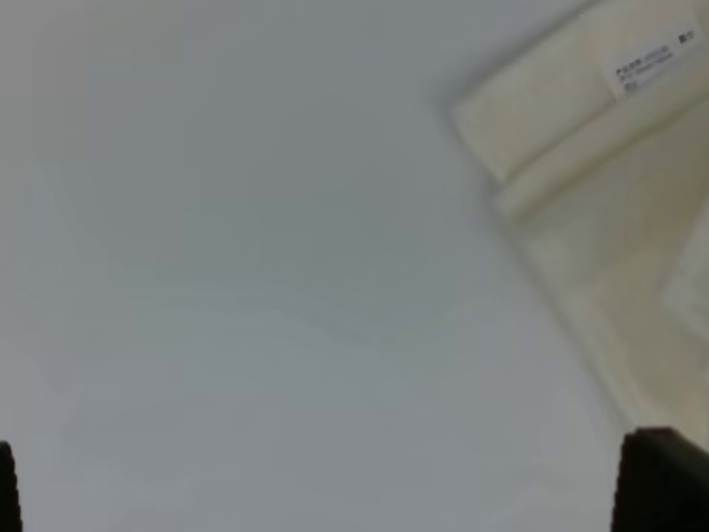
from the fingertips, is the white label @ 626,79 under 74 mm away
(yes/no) no
